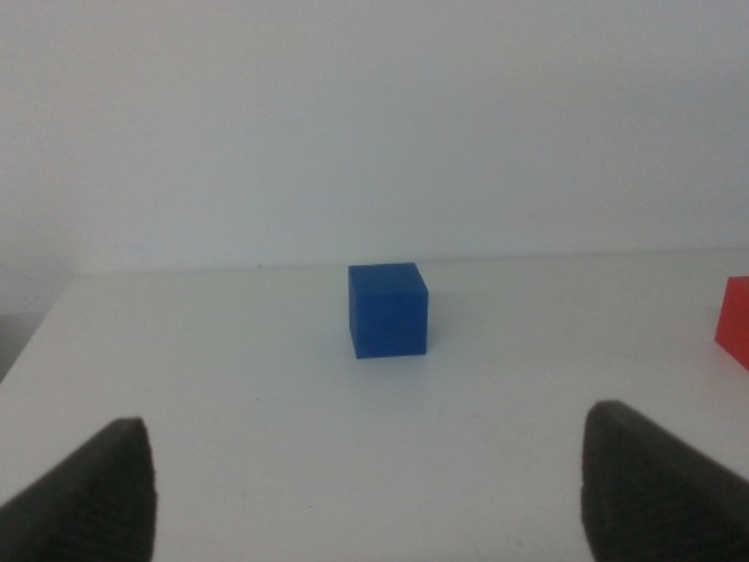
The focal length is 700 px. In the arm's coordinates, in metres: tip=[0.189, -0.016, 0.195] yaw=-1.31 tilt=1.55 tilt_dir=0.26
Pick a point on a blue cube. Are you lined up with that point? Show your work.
Blue cube: at (387, 309)
Going straight down, the gripper lands: below the picture
Error right in the picture ≈ 0.020 m
Error up in the picture ≈ 0.344 m
Picture right, in the arm's axes = (cos(yaw), sin(yaw)) = (cos(-1.31), sin(-1.31)) = (0.258, -0.966)
Picture up, in the arm's axes = (-sin(yaw), cos(yaw)) = (0.966, 0.258)
Move = error right × picture right + error up × picture up = 0.020 × (0.258, -0.966) + 0.344 × (0.966, 0.258) = (0.337, 0.069) m
New position = tip + move = (0.189, -0.016) + (0.337, 0.069) = (0.526, 0.053) m
Distance to move = √(0.337² + 0.069²) = 0.344 m
Lined up (within 0.02 m)? 0.344 ≥ 0.02, so no
